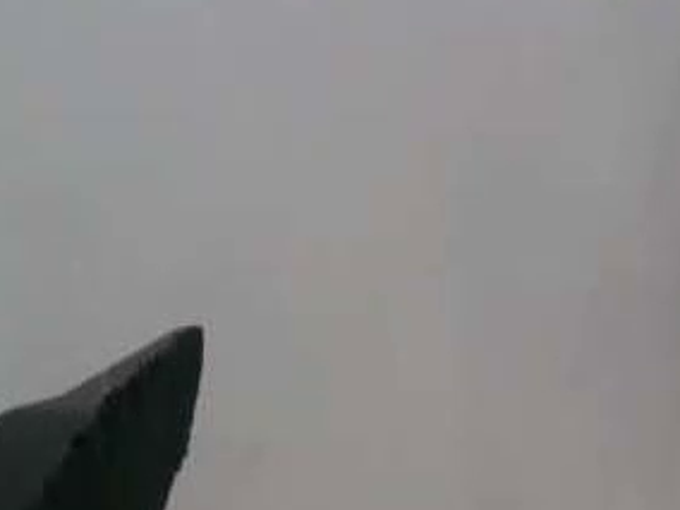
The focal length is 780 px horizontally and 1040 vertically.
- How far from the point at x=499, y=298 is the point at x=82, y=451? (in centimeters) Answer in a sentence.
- The estimated distance from the point at x=499, y=298 to the point at x=82, y=451 is 47.4 cm.
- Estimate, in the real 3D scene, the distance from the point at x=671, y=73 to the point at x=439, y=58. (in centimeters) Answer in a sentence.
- Measured point to point, the point at x=671, y=73 and the point at x=439, y=58 are 15.0 cm apart.
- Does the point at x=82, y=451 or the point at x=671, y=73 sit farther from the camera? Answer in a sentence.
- When the point at x=82, y=451 and the point at x=671, y=73 are compared by camera distance, the farther is the point at x=671, y=73.
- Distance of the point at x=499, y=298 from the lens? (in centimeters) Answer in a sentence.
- The depth of the point at x=499, y=298 is 54.5 cm.
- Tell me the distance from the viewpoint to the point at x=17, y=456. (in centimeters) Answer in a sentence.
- The z-distance from the camera to the point at x=17, y=456 is 9.3 cm.
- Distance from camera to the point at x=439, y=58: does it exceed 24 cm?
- yes
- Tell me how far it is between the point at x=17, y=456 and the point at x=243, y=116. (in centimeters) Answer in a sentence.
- The point at x=17, y=456 and the point at x=243, y=116 are 46.3 cm apart.
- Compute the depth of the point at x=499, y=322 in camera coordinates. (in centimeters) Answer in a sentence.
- Relative to the camera, the point at x=499, y=322 sits at a depth of 54.9 cm.
